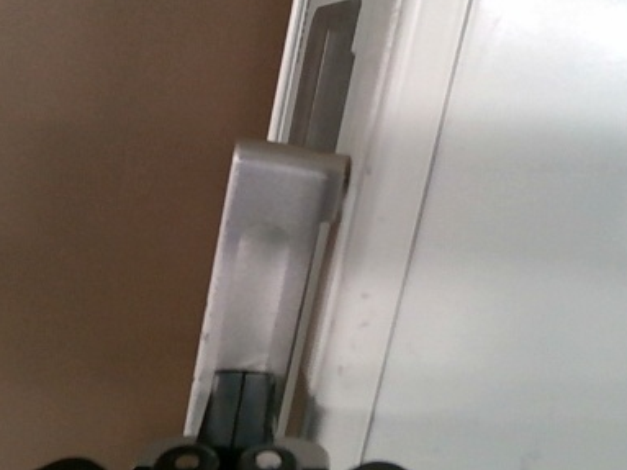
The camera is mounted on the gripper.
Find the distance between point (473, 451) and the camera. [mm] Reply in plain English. I'd say 154 millimetres.
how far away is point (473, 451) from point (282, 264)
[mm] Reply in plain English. That's roughly 63 millimetres.
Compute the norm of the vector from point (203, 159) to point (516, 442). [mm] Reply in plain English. Straight line: 223 millimetres.
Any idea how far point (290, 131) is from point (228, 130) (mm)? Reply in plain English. I get 77 millimetres.
